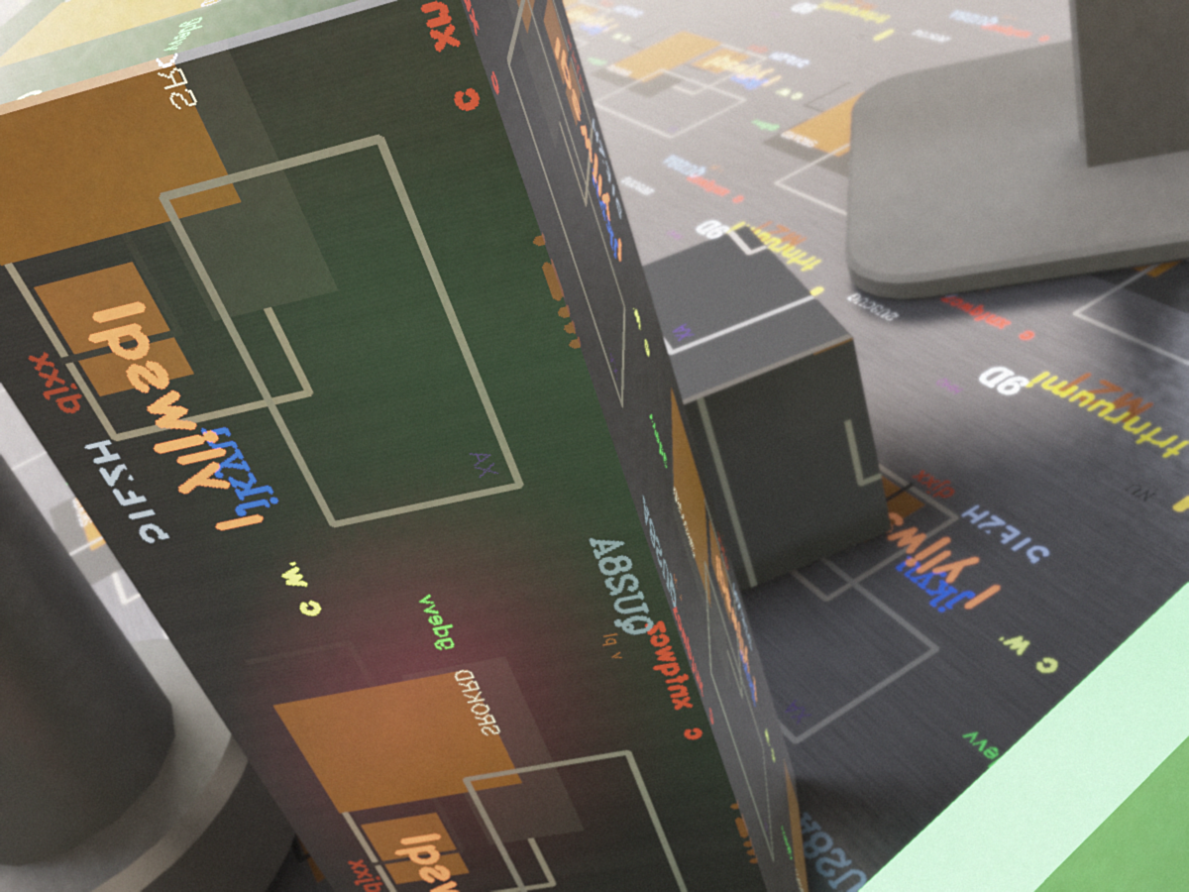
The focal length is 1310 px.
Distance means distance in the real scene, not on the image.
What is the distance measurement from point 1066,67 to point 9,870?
457 mm

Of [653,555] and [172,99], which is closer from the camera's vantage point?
[172,99]

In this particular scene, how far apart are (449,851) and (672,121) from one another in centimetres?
46.3

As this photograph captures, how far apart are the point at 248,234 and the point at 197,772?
19.0 centimetres

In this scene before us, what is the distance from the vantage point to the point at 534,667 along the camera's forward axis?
18.0 centimetres

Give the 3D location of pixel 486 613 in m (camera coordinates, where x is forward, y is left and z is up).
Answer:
(0.175, 0.014, -0.022)

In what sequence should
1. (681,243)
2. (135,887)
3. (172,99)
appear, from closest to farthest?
(172,99)
(135,887)
(681,243)

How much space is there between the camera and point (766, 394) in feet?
1.034

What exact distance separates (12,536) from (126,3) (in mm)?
144

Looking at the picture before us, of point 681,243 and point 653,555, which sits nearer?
point 653,555

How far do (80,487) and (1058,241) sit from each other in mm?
339

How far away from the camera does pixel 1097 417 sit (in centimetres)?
36.1

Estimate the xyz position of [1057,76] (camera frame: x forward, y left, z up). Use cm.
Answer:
(51.2, -18.1, 14.4)

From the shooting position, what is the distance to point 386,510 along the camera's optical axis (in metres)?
0.165

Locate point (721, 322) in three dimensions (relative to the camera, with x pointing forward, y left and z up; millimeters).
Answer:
(333, -32, 31)

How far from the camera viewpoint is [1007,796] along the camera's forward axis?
134 mm

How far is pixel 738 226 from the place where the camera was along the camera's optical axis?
51.0 cm

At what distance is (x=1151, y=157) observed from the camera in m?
0.444

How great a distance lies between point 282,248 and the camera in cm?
14.3

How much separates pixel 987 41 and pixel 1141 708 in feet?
1.655

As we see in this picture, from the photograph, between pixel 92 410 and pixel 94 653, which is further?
pixel 94 653

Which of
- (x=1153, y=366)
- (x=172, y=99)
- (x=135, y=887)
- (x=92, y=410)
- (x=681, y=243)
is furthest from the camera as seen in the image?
(x=681, y=243)

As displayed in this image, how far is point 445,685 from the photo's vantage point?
0.600ft
